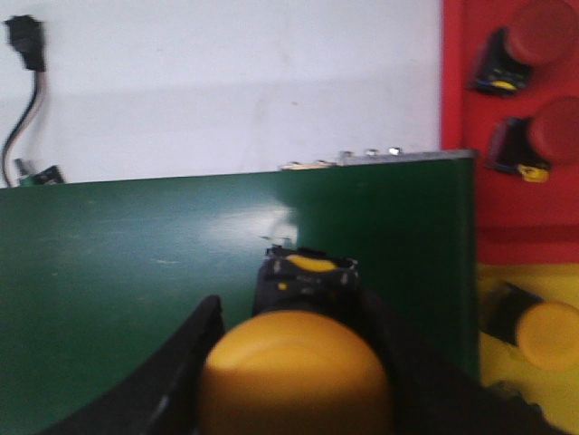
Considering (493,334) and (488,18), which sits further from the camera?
(488,18)

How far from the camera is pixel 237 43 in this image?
33.0 centimetres

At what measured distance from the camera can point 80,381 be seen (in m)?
0.26

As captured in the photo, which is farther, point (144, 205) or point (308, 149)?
point (308, 149)

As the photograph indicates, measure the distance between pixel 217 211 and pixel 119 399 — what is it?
19.0cm

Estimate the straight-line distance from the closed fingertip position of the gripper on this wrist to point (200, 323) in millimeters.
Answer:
31

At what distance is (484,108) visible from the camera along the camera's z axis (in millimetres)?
313

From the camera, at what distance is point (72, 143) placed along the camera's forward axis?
33.6 cm

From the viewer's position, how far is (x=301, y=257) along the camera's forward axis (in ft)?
0.37

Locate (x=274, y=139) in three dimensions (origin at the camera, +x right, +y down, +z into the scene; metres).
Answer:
(-0.009, -0.050, 0.328)

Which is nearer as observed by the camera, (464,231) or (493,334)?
(464,231)

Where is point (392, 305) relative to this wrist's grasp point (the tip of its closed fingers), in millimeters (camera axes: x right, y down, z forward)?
(56, 24, 135)

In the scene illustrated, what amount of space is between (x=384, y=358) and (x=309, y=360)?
0.054 ft

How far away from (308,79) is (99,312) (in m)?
0.21

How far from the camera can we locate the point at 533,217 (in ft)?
1.01

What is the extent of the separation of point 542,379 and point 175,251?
0.854ft

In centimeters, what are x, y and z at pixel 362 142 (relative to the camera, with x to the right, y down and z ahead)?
(5.5, -4.7, 32.3)

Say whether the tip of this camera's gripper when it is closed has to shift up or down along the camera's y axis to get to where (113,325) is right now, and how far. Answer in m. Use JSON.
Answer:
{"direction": "down", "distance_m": 0.037}

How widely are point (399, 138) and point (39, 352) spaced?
0.27m

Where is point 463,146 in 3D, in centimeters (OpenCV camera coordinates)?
(12.3, -4.2, 31.3)

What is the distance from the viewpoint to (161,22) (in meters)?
0.33

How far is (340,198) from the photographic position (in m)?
0.25

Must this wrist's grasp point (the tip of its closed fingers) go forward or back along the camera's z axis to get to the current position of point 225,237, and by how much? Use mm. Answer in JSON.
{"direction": "forward", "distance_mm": 141}

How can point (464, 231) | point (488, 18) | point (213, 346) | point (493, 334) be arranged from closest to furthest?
point (213, 346)
point (464, 231)
point (493, 334)
point (488, 18)

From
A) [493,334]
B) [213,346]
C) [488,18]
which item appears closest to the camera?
[213,346]

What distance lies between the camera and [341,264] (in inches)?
4.44

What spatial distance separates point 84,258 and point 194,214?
0.229ft
